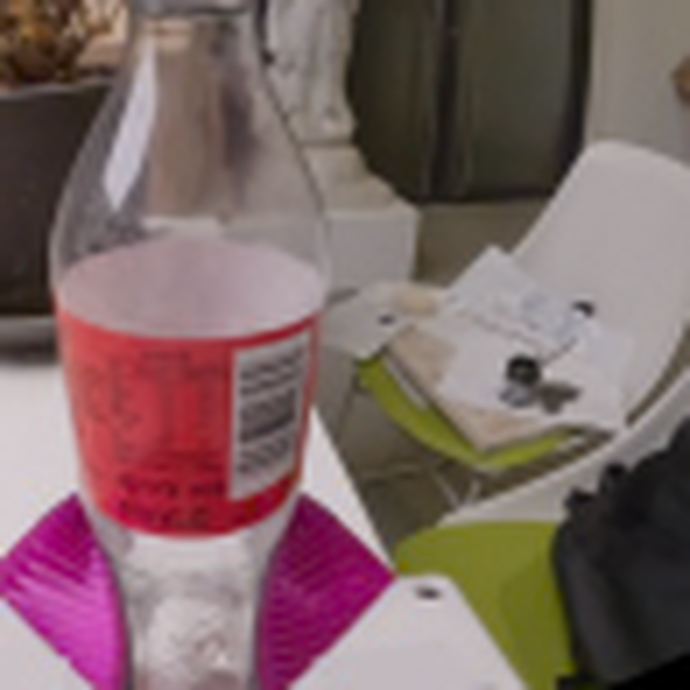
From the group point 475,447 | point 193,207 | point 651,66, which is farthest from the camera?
point 651,66

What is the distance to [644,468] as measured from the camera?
26.37 inches

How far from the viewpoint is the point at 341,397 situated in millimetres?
1808

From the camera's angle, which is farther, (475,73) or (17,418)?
(475,73)

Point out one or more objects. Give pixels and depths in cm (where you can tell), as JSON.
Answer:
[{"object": "white statue", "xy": [313, 31], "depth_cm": 202.2}, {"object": "clear plastic bottle", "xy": [186, 299]}, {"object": "white table", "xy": [461, 679]}]

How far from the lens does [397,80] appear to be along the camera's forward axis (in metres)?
3.008

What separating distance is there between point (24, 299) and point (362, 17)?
2.842m

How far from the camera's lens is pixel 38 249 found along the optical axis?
413 mm

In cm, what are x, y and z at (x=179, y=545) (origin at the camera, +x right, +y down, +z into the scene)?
(-2.8, 3.8, 10.7)

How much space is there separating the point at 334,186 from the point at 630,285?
4.634 ft

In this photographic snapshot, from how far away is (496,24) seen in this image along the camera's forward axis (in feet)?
9.993

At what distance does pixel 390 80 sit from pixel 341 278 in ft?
4.429

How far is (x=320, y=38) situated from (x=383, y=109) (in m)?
1.059

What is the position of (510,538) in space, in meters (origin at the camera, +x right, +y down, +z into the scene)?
(0.213, 0.240, 0.715)

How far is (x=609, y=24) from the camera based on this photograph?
3216 mm

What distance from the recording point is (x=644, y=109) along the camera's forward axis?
125.49 inches

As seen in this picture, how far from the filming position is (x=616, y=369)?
3.248 ft

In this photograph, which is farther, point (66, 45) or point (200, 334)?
point (66, 45)
